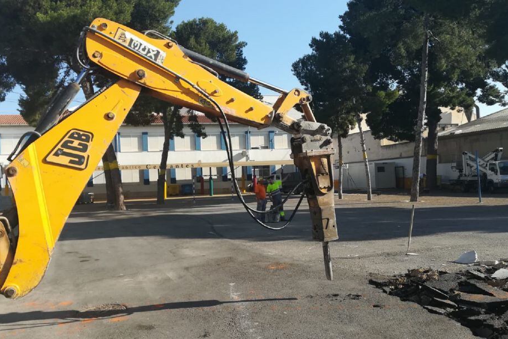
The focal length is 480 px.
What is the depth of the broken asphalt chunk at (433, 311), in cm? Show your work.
Edge pixels: (424, 308), (447, 312)
Actual span ≈ 29.7 cm
Apparent span = √((447 − 424)² + (312 − 308)²) = 23 px
Distance from the camera = focal length × actual span ÷ apparent span = 480 × 29.7 ÷ 23 = 619.8 cm
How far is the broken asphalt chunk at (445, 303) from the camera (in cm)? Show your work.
Edge pixels: (434, 301), (457, 305)
Actual span ≈ 29.9 cm
Apparent span = √((457 − 434)² + (305 − 301)²) = 23 px
Distance from the camera = focal length × actual span ÷ apparent span = 480 × 29.9 ÷ 23 = 624.0 cm
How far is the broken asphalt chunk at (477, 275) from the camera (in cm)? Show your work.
Edge pixels: (467, 270), (487, 280)
Actual span ≈ 33.7 cm
Apparent span = √((487 − 467)² + (280 − 270)²) = 22 px
Distance from the camera = focal length × actual span ÷ apparent span = 480 × 33.7 ÷ 22 = 735.3 cm
